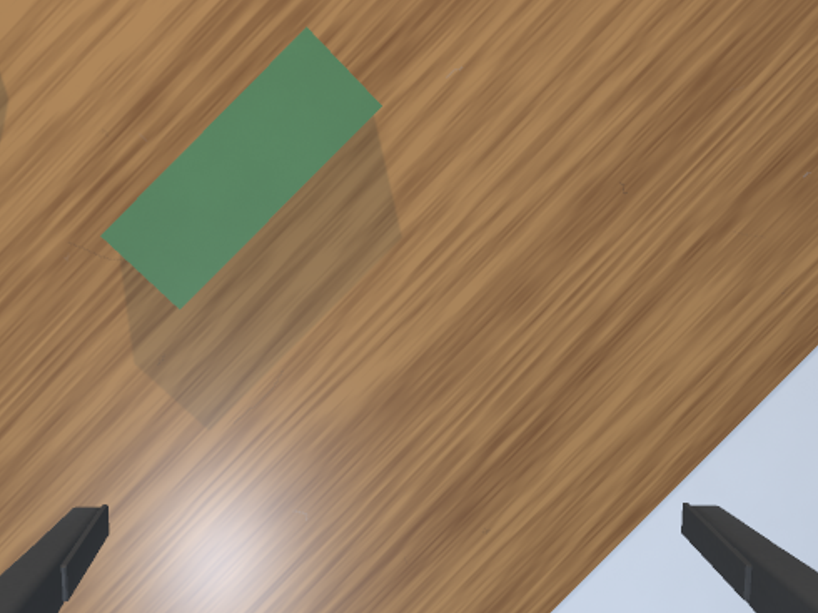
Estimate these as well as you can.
Q: Measured only along the gripper's pointing direction, how far away from the fingertips is the block in centimeters? Format: JSON
A: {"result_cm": 11.3}
Q: How far am I from the surface at (12, 326), measured at the fingertips in centimeters? Format: JSON
A: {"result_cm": 18.5}
Q: how far do the fingers have to go forward to get to the surface at (192, 49)
Give it in centimeters. Format: JSON
A: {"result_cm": 13.3}
Q: How big is the sideways gap from the hand to the block, and which way in centimeters? Format: JSON Use signs: + is left.
A: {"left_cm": 4.4}
Q: vertical offset of the block from the tool axis in the end effector's frame in centimeters? Format: JSON Use signs: + is down.
A: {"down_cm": -6.3}
